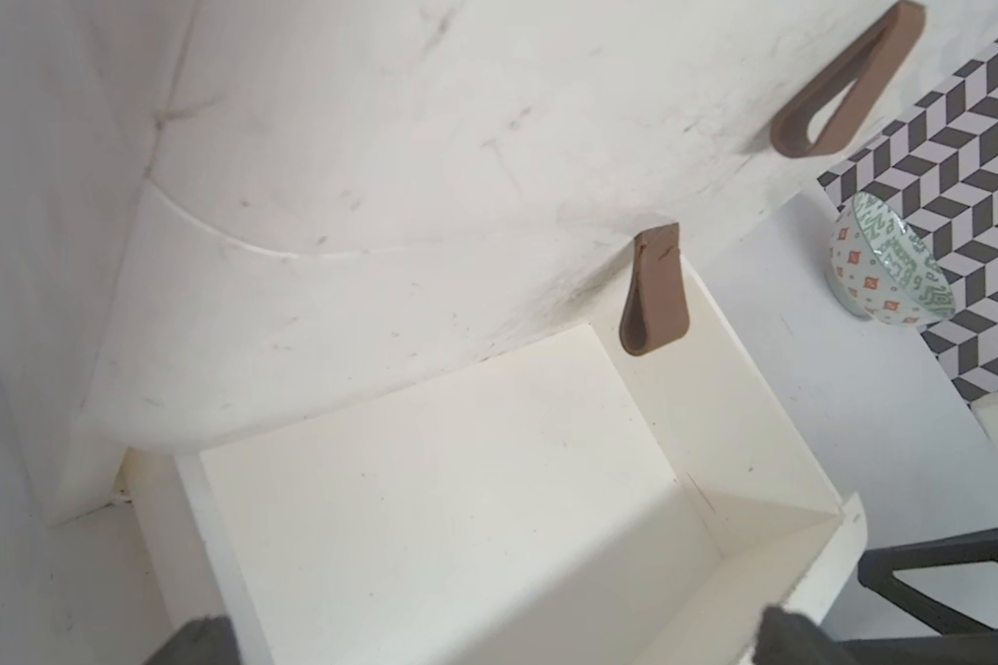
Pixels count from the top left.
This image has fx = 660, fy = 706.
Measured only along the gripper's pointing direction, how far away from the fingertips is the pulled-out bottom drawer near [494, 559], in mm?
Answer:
122 millimeters
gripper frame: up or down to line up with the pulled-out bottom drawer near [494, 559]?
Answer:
down
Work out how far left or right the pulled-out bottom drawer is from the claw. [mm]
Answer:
right 10 millimeters
